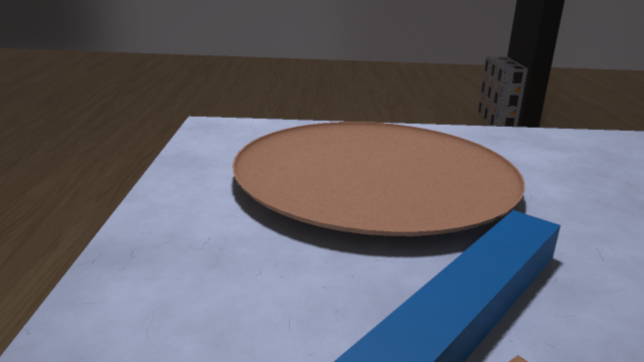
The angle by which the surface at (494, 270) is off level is 0 degrees.
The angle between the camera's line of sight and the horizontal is 23 degrees.
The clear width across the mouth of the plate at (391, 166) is 24 centimeters.
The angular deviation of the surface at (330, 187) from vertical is 90 degrees.
